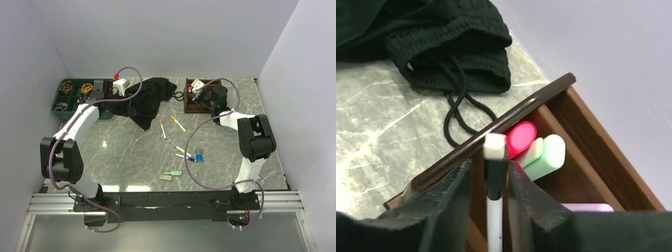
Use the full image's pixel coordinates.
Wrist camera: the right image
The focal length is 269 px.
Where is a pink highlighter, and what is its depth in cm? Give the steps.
Pixel: (520, 135)
Edges: (510, 131), (527, 148)
Size in pixels = √((527 − 510)² + (148 − 131)²) = 24 px
True size ≈ 1.6 cm
Distance = focal length × true size / size in pixels = 269 × 1.6 / 24 = 17.9 cm
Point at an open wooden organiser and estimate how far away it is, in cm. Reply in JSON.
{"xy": [595, 155], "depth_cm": 20.4}
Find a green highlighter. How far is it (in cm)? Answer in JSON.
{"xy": [551, 154], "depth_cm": 16.7}
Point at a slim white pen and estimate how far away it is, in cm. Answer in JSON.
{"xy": [494, 223], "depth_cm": 13.8}
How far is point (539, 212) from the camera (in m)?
0.08
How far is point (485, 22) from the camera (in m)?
0.32
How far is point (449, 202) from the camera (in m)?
0.09
